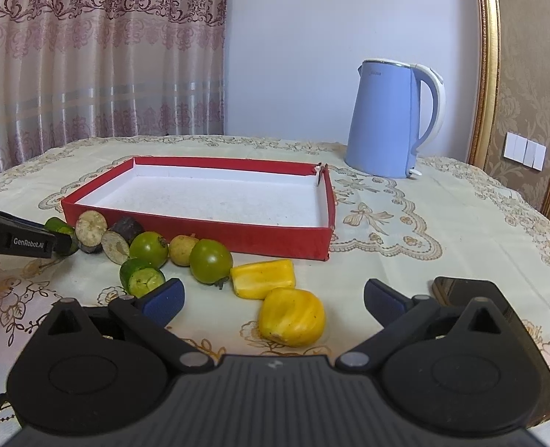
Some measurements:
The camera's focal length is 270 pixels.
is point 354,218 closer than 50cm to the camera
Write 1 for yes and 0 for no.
1
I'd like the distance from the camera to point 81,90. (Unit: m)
0.777
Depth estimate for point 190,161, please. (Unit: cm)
41.1
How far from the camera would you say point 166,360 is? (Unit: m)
0.057
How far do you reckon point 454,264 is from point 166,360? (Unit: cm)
29.0
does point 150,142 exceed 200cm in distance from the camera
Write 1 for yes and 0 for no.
0
